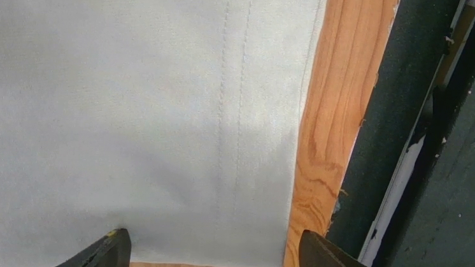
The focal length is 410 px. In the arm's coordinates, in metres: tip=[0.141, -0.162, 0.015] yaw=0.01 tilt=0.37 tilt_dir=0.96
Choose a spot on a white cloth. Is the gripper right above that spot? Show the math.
White cloth: at (53, 99)
Spot straight below the gripper: (208, 224)
Offset right in the image ≈ -0.045 m
Offset up in the image ≈ 0.054 m
Image right, in the arm's axes = (cos(yaw), sin(yaw)) = (cos(0.01), sin(0.01)) = (1.000, 0.010)
Image up, in the arm's axes = (-sin(yaw), cos(yaw)) = (-0.010, 1.000)
Move = offset right × image right + offset up × image up = -0.045 × (1.000, 0.010) + 0.054 × (-0.010, 1.000) = (-0.046, 0.054) m
Target = tip + move = (0.141, -0.162) + (-0.046, 0.054) = (0.095, -0.108) m
Distance to move = √((-0.046)² + 0.054²) = 0.071 m
Lined up (within 0.02 m)? 0.071 ≥ 0.02, so no
